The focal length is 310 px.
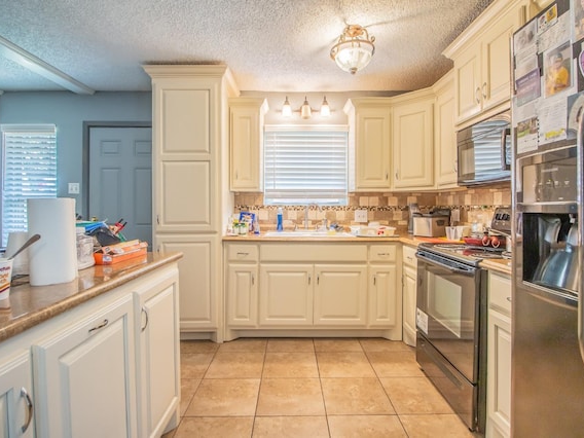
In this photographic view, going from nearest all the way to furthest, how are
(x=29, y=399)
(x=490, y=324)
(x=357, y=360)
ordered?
1. (x=29, y=399)
2. (x=490, y=324)
3. (x=357, y=360)

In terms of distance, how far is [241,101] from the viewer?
3.01 meters

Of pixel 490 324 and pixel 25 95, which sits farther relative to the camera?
pixel 25 95

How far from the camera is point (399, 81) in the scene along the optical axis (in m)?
2.98

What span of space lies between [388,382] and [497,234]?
1.23 m

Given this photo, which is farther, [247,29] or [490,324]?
[247,29]

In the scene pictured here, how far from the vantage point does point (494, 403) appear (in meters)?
1.48

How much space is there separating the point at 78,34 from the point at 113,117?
111cm

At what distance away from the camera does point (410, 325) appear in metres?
2.54

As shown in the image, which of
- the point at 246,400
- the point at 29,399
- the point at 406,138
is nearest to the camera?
the point at 29,399

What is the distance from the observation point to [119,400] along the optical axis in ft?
3.69

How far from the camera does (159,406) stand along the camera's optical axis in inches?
56.1

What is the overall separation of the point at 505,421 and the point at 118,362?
1653 millimetres

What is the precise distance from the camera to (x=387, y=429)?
1.63 m

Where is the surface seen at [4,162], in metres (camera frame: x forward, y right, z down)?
(3.37, -3.00, -0.59)

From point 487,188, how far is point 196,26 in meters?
2.46

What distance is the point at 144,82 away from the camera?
3102 mm

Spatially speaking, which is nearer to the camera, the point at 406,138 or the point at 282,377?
the point at 282,377

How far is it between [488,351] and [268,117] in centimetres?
281

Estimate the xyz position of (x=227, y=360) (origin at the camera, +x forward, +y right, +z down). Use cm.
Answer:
(241, -49, 108)

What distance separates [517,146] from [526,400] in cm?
93

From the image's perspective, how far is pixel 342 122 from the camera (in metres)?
3.34

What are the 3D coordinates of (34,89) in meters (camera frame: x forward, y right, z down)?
(3.33, -2.66, -1.33)
